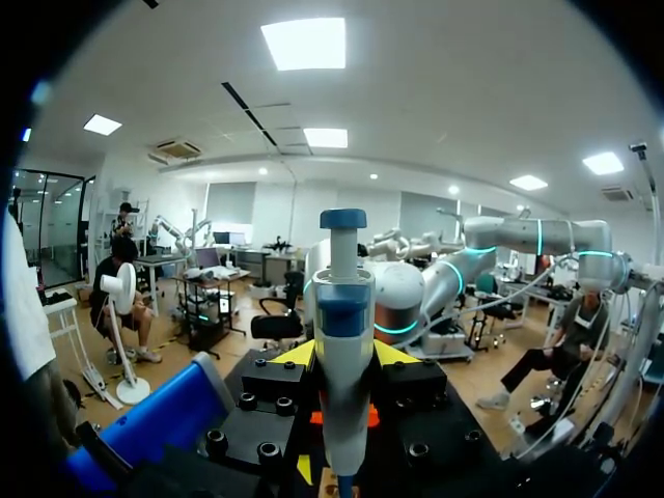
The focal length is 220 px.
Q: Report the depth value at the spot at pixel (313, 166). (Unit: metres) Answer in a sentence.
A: Measured from the camera, the spot at pixel (313, 166) is 3.90 m away.
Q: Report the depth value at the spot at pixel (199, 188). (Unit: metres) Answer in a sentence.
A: Measured from the camera, the spot at pixel (199, 188) is 5.03 m away.
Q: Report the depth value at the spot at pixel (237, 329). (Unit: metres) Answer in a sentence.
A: Measured from the camera, the spot at pixel (237, 329) is 2.30 m away.
